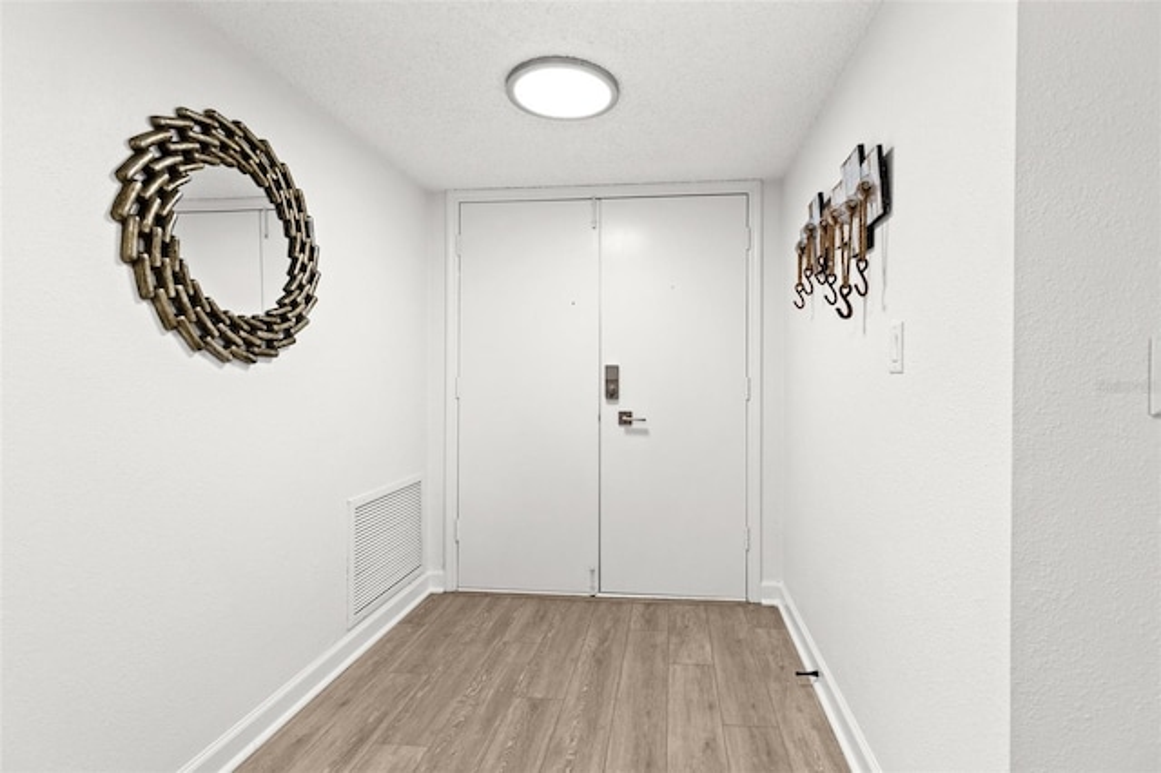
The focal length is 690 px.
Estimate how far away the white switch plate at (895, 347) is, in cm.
176.4
